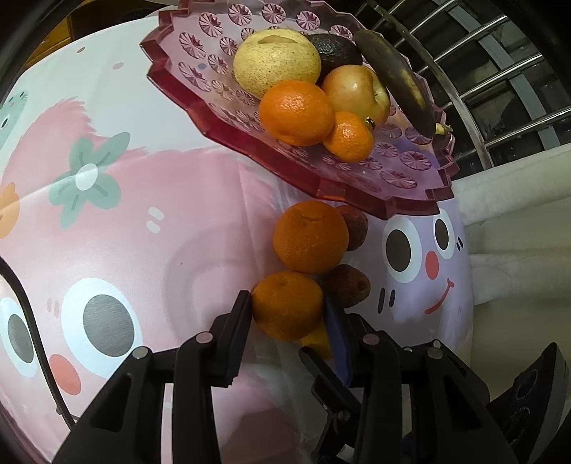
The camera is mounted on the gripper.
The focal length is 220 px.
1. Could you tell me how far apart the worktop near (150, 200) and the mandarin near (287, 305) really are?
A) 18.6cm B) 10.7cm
B)
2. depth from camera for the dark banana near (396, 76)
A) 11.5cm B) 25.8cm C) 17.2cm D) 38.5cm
A)
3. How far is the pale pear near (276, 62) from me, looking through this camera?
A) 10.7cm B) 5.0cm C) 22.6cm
A)
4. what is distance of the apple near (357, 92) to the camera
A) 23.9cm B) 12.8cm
B)
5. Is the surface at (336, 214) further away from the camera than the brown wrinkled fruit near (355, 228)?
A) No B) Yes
A)
